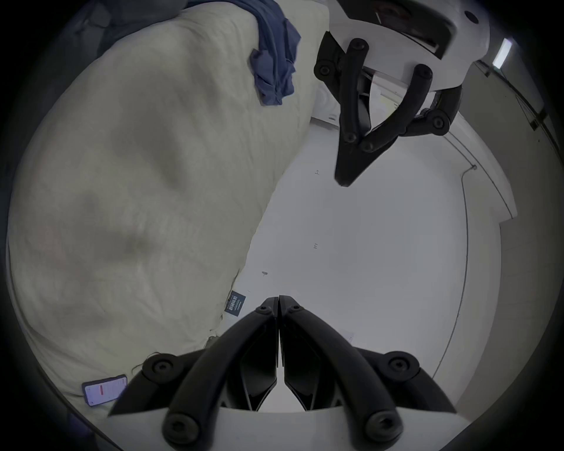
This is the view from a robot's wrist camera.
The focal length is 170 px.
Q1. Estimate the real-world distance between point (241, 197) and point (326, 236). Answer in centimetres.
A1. approximately 85.5cm

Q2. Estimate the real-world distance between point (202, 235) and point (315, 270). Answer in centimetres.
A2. approximately 96.0cm

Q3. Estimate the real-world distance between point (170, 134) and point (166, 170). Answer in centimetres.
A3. approximately 6.6cm

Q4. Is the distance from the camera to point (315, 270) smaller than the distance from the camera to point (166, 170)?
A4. no

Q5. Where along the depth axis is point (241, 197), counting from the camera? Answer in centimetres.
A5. approximately 63.6cm

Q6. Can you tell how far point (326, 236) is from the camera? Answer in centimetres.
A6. approximately 129.7cm

